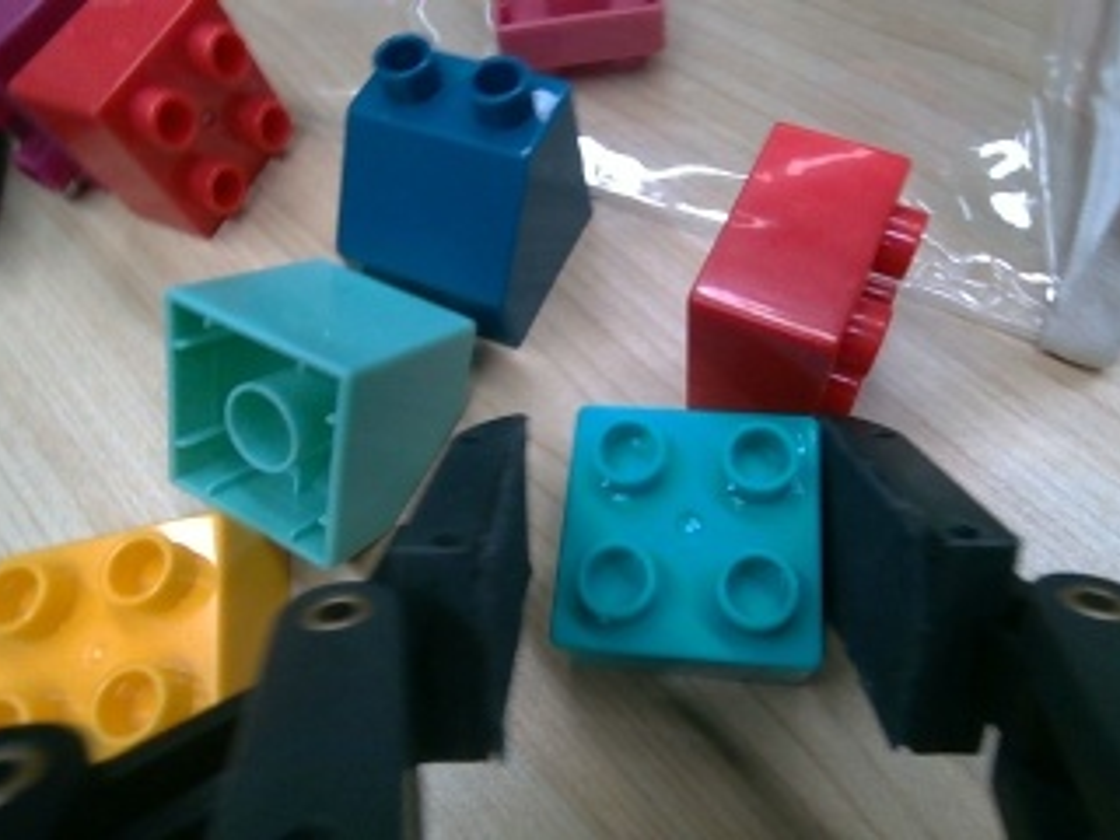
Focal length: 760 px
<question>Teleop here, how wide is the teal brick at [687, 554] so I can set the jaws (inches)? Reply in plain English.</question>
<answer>The width of the teal brick at [687, 554] is 1.1 inches.</answer>
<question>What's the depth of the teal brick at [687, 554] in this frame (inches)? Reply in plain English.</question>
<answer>The distance between the camera and the teal brick at [687, 554] comes out to 3.3 inches.</answer>
